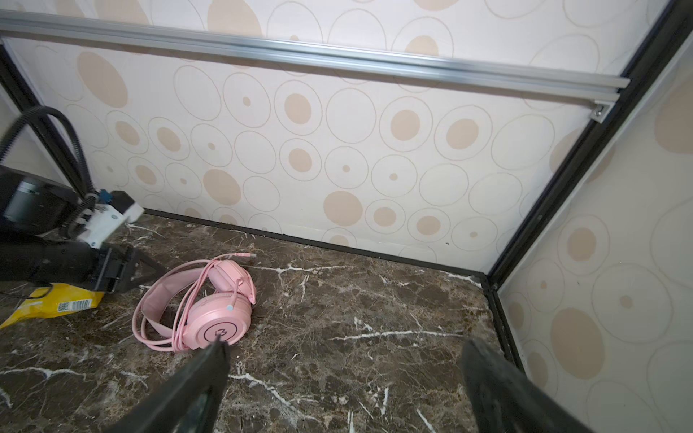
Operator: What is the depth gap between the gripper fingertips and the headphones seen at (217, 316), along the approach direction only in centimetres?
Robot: 22.6 cm
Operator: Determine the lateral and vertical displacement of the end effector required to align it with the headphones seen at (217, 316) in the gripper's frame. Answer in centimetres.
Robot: Left by 20.8 cm and down by 23.3 cm
